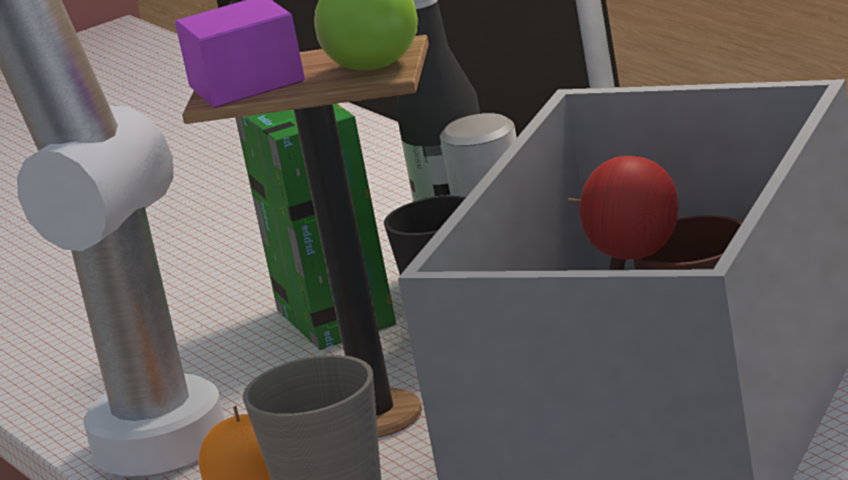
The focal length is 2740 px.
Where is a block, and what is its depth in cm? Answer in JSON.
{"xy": [240, 51], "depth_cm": 170.6}
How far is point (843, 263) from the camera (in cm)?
177.6
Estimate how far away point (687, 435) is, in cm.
158.8
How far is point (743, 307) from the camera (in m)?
1.569
